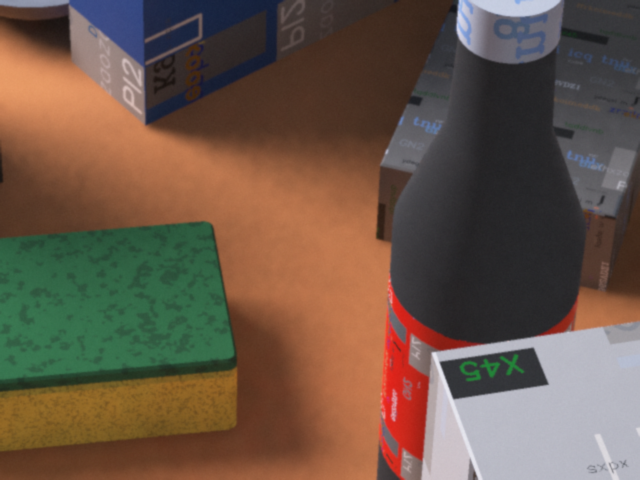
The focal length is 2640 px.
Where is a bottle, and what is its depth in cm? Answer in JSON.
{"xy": [481, 219], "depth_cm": 78.8}
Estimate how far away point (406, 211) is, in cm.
80.8
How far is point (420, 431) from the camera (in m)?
0.848
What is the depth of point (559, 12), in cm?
75.3
